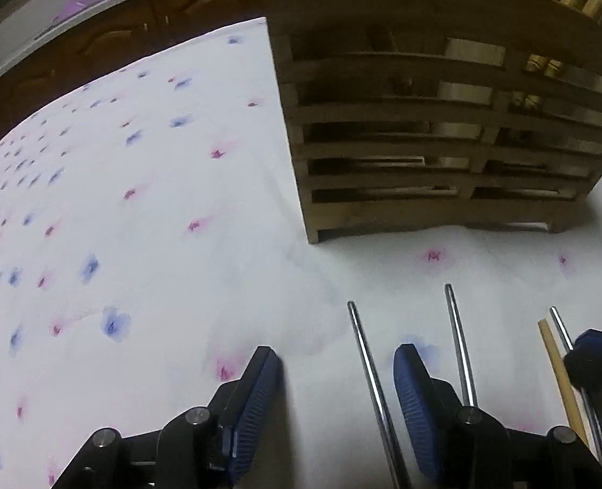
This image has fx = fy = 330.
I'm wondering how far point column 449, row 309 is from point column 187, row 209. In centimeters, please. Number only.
13.8
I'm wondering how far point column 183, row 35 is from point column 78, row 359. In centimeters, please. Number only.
105.8
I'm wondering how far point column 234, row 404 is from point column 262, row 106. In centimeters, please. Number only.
19.4
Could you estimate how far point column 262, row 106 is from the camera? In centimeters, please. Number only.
21.7
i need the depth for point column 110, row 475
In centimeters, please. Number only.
5.3
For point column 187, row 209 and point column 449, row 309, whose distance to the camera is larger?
point column 187, row 209
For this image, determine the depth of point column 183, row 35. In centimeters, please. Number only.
85.3
